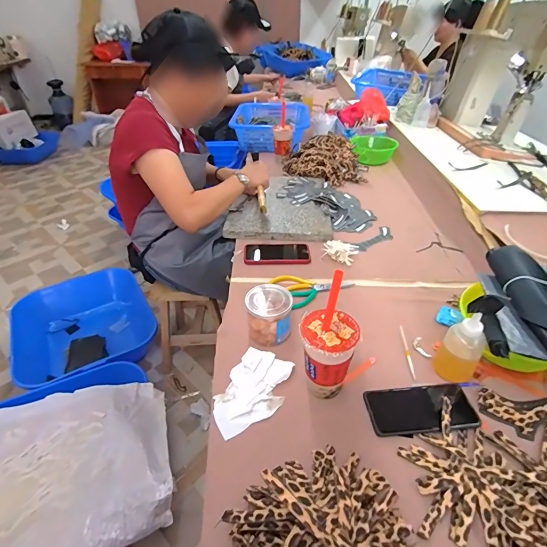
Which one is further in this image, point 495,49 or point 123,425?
point 495,49

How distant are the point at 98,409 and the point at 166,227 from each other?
22.60 inches

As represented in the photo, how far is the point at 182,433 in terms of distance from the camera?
1.242 meters

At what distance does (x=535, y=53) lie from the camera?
1.091 metres

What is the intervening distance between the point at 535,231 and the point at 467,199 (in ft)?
0.598

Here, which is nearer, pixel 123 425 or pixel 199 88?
pixel 199 88

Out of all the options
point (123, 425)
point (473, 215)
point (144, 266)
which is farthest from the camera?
point (144, 266)

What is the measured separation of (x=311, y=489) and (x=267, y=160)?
1.237 meters

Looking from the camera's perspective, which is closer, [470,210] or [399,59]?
[470,210]

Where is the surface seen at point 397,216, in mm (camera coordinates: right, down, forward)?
(379, -173, 1052)

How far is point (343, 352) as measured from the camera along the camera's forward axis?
0.473 meters

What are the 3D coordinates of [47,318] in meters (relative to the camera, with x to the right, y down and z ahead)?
(-1.039, 0.205, 1.584)

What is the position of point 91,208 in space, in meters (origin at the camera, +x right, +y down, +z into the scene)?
(-1.363, -0.489, 2.576)

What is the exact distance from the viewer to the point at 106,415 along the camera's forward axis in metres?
1.002

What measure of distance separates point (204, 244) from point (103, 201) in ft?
6.296

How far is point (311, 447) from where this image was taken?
1.650 feet

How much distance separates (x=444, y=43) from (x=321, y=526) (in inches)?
110.22

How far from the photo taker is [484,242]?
829 millimetres

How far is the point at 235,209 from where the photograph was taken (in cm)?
103.6

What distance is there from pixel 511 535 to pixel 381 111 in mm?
1517

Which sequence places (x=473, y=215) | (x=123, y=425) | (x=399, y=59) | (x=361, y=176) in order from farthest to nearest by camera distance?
(x=399, y=59)
(x=361, y=176)
(x=123, y=425)
(x=473, y=215)

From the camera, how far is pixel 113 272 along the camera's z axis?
1.698 metres

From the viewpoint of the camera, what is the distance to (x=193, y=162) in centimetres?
93.4
